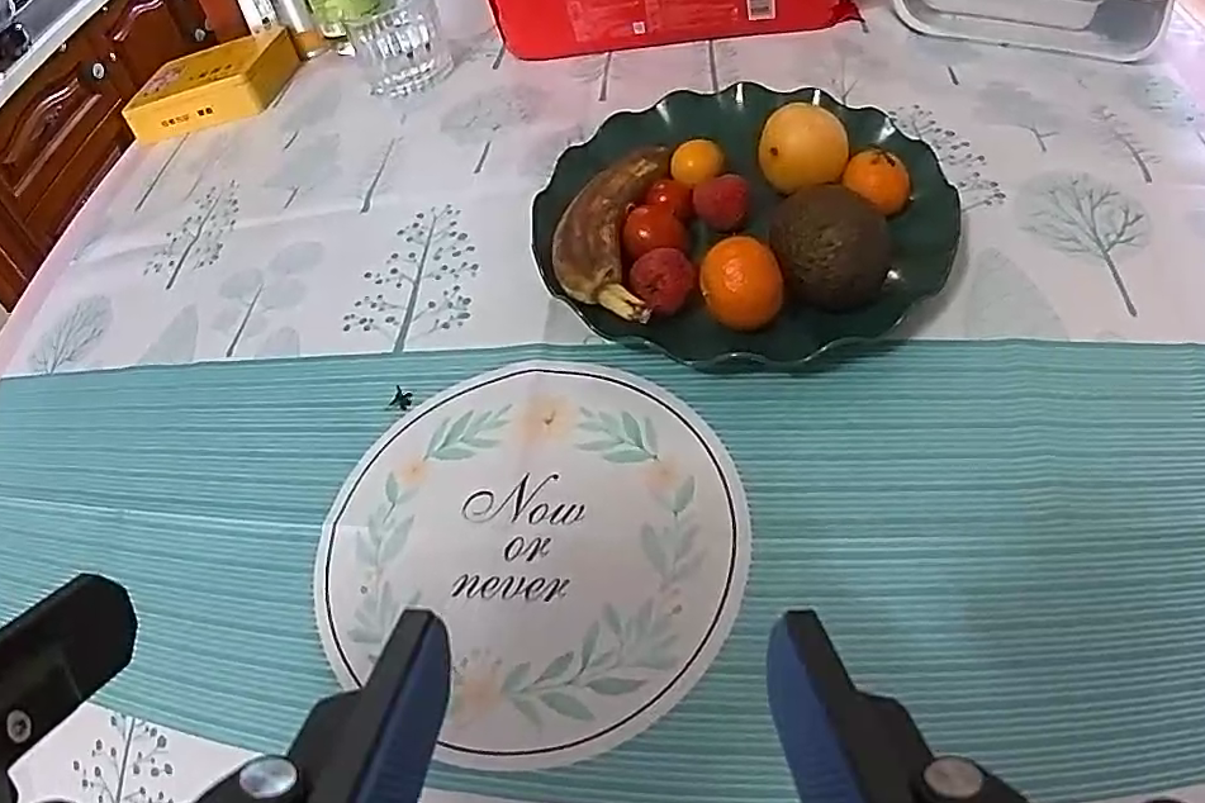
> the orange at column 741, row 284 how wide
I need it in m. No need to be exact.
0.04 meters
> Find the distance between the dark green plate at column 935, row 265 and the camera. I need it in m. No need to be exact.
0.36 meters
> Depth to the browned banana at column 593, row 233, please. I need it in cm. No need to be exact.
39 centimeters
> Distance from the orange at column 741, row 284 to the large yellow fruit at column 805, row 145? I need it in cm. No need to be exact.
11 centimeters
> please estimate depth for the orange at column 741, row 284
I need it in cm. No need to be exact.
36 centimeters
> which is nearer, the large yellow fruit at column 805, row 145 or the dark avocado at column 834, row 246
the dark avocado
